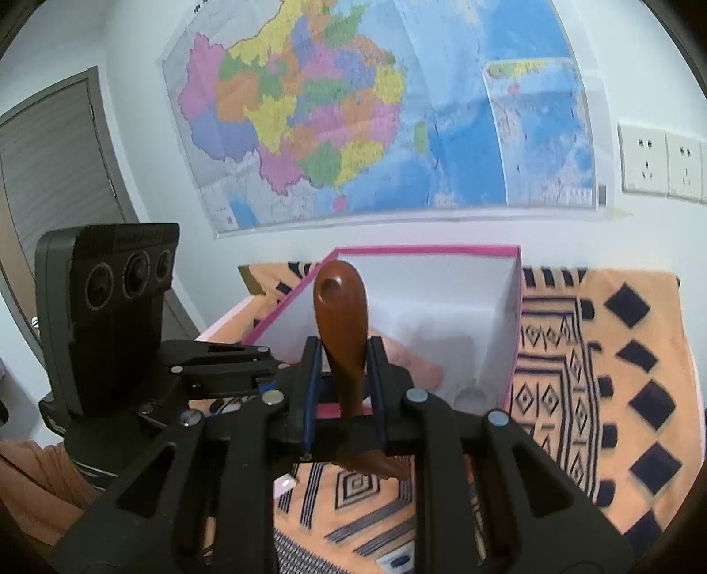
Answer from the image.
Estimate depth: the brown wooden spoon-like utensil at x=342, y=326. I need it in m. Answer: 0.115 m, roughly.
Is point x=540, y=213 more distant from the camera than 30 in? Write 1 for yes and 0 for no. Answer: 0
